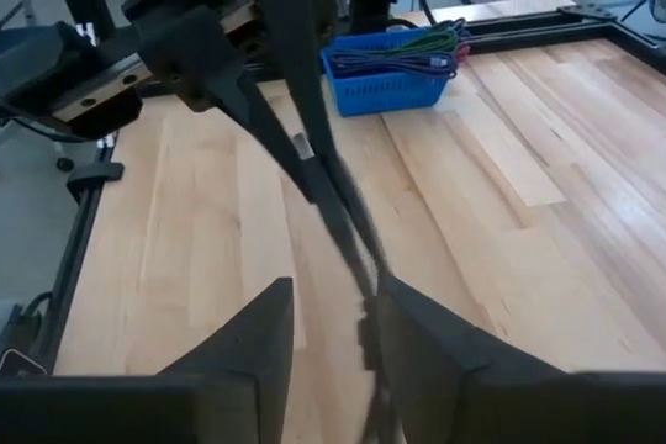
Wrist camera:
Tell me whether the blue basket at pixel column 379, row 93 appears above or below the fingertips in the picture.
Above

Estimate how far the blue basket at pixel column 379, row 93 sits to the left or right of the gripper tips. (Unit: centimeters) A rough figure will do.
Right 8 centimeters

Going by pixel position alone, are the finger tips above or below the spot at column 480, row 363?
Above

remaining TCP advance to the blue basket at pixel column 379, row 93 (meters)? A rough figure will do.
Approx. 0.41 meters

